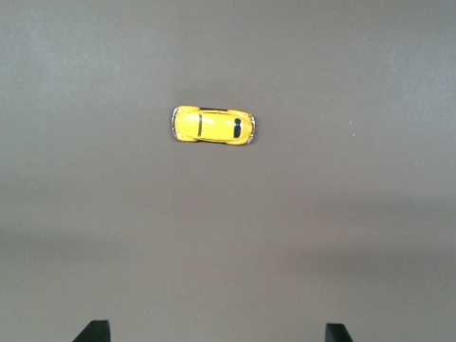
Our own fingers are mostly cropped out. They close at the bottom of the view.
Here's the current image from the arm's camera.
How far should the fingers shift up or down, in the wrist frame, to be in line with the yellow beetle car?
12.1 centimeters up

Please say if the yellow beetle car is on the left or right of the tool.
left

From the fingertips, how far forward (along the gripper axis) is the yellow beetle car?
approx. 33.7 centimeters

